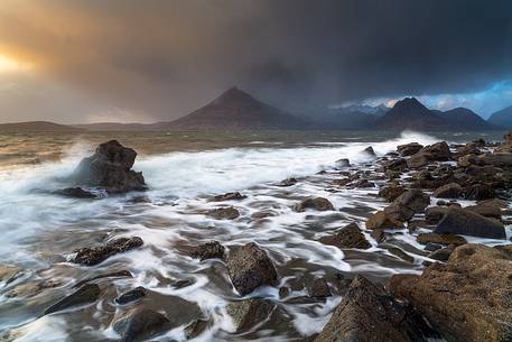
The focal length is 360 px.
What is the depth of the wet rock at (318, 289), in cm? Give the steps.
Endpoints: (308, 289), (331, 289)
True span ~ 30.7 cm
Apparent span = 331 - 308 = 23 px
Distance = focal length * true span / apparent span = 360 * 30.7 / 23 = 480.5 cm
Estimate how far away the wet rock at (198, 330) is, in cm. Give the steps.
Endpoints: (185, 337), (209, 321)
True span ~ 32.6 cm
Apparent span = sqrt((209 - 185)**2 + (337 - 321)**2) = 29 px
Distance = focal length * true span / apparent span = 360 * 32.6 / 29 = 404.7 cm
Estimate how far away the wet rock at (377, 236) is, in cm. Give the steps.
Endpoints: (370, 235), (385, 235)
True span ~ 28.5 cm
Apparent span = 385 - 370 = 15 px
Distance = focal length * true span / apparent span = 360 * 28.5 / 15 = 684.0 cm
